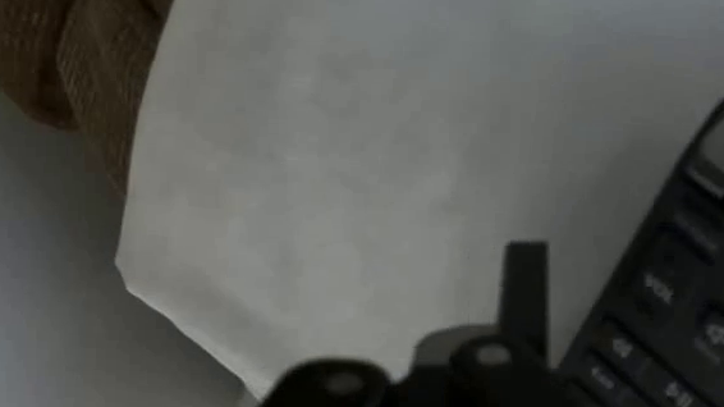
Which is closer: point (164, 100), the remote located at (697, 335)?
The nearer one is the remote located at (697, 335).
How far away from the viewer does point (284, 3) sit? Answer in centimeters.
22.9 centimeters from the camera.
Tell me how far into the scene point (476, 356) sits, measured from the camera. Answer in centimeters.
12.1 centimeters.
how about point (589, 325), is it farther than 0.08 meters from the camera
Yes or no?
Yes.
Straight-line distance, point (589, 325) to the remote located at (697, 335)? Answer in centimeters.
Around 2.1 centimeters.
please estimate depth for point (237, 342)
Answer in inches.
That's 10.3 inches.
